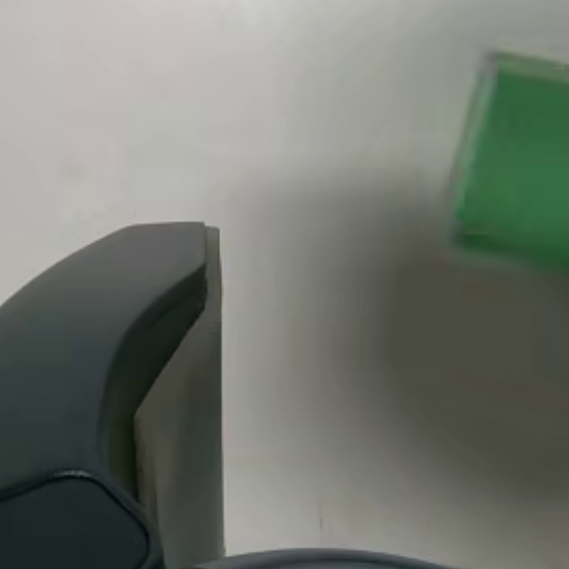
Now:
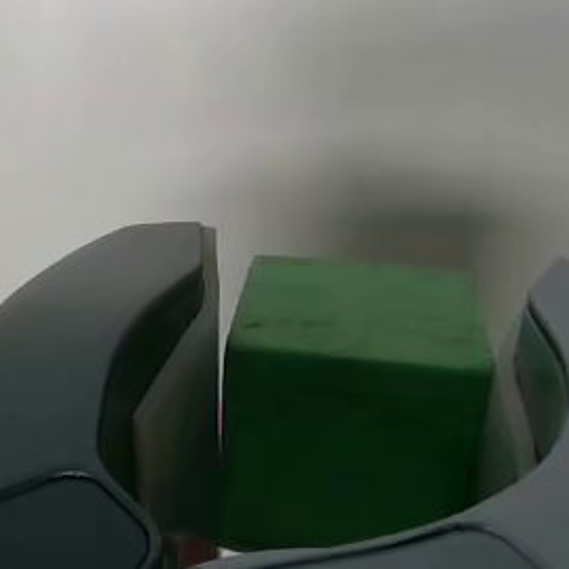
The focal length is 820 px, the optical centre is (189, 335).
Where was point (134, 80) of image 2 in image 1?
[345, 96]
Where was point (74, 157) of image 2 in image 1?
[271, 172]
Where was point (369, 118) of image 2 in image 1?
out of view
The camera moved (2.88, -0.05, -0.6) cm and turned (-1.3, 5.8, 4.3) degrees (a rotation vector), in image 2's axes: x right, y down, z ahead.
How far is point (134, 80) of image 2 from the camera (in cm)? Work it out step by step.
In image 1: (345, 96)
Lens distortion: small
Without the rotation = (345, 96) rotated by (1.3, -5.8, -4.3) degrees = (242, 71)
Parallax in x = 242 − 134 = 108 px
Pixels from centre = 242 − 189 = 53 px
Depth = (focal length × move right − pixels from centre × move ahead) / parallax = (820 × 2.88 − 53 × (-0.6)) / 108 = (2361.6 − (-31.8)) / 108 = 2393.4 / 108 = 22.2 cm
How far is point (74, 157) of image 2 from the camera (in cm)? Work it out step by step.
In image 1: (271, 172)
Lens distortion: small
Without the rotation = (271, 172) rotated by (1.3, -5.8, -4.3) degrees = (175, 151)
Parallax in x = 175 − 74 = 101 px
Pixels from centre = 175 − 189 = -14 px
Depth = (focal length × move right − pixels from centre × move ahead) / parallax = (820 × 2.88 − (-14) × (-0.6)) / 101 = (2361.6 − 8.4) / 101 = 2353.2 / 101 = 23.3 cm
